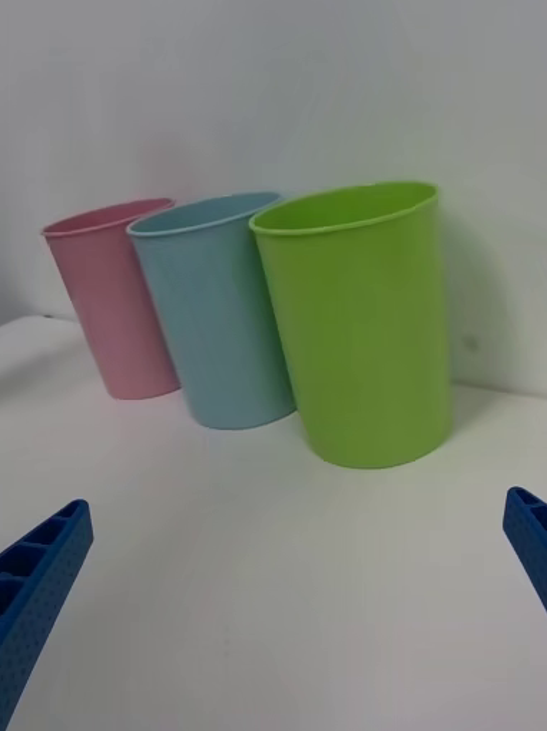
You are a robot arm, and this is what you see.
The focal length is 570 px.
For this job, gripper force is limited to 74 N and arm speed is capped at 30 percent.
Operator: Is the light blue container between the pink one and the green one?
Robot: Yes, the light blue container is between the pink and green ones.
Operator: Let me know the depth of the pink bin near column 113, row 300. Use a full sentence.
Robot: In this image, the depth of the pink bin near column 113, row 300 is roughly 66.0 cm.
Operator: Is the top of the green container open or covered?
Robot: Open
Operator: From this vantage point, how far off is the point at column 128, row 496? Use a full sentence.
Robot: From the viewpoint of this photo, the point at column 128, row 496 is 54.4 cm away.
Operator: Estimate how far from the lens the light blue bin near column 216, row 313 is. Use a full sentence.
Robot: From the viewpoint of this photo, the light blue bin near column 216, row 313 is 54.7 cm away.
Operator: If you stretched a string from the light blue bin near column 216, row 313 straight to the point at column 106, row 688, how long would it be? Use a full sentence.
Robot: The light blue bin near column 216, row 313 and the point at column 106, row 688 sit about 31.9 cm from each other.
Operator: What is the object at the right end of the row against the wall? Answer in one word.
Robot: Bin
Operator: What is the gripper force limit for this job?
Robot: 74 N
